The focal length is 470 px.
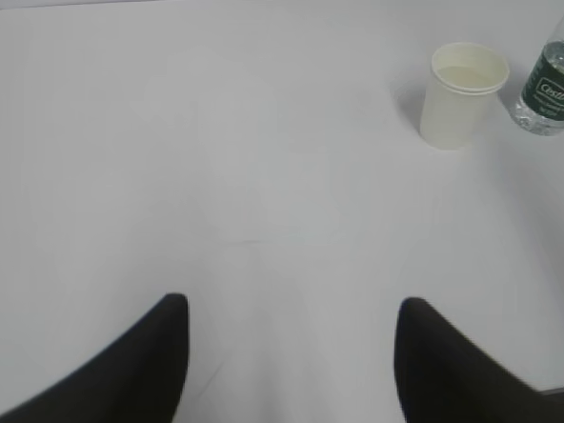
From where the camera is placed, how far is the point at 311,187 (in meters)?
0.451

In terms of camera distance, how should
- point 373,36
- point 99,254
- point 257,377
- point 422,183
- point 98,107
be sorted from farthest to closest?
point 373,36 → point 98,107 → point 422,183 → point 99,254 → point 257,377

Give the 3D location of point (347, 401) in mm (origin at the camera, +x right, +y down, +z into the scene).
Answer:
(45, 132, 332)

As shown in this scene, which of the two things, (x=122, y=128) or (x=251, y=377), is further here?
(x=122, y=128)

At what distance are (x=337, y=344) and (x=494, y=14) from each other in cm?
53.2

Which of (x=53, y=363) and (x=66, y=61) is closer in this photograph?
(x=53, y=363)

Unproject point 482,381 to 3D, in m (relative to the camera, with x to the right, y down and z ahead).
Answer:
(0.033, 0.028, 0.080)

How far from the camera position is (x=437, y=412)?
8.9 cm

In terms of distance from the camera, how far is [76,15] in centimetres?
63.8

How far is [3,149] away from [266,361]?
34.8cm

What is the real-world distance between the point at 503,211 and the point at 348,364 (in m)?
0.209

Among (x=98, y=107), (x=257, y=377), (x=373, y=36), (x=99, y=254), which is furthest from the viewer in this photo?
(x=373, y=36)

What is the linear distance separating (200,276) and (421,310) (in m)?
0.306

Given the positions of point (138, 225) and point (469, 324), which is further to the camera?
point (138, 225)

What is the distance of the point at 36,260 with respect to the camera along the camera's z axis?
40.1cm

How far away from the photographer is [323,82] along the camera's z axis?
0.548 metres

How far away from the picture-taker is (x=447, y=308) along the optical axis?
0.374 metres

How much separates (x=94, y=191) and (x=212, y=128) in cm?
13.5

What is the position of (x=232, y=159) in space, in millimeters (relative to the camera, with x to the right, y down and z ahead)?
(-50, -53, 473)

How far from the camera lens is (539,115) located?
0.479 metres

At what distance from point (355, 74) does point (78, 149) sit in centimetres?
32.2

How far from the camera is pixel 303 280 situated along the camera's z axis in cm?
38.9

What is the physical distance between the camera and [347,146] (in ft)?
1.589
